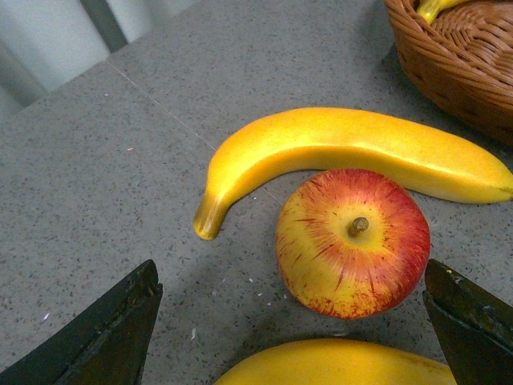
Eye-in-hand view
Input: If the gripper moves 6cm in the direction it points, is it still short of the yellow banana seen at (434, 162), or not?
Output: Yes
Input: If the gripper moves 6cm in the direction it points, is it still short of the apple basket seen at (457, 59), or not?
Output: Yes
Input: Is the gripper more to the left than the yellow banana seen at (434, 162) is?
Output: Yes
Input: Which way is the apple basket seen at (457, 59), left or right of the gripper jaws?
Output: My answer: right.
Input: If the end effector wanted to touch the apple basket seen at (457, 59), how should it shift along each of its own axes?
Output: Move the gripper 10.6cm right, 4.7cm up and 11.8cm forward.
